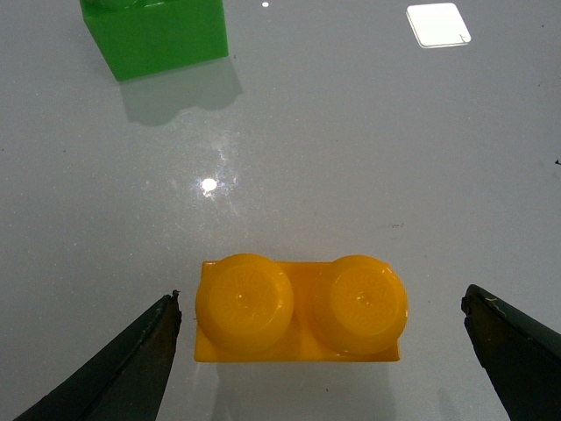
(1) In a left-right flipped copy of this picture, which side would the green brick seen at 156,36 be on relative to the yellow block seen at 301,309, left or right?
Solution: right
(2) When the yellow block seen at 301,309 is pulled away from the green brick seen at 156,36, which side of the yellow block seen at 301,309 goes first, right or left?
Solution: right
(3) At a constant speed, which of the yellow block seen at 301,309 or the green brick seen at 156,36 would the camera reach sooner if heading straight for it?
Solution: the yellow block
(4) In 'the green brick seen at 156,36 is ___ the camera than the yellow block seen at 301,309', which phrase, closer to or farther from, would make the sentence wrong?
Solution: closer to
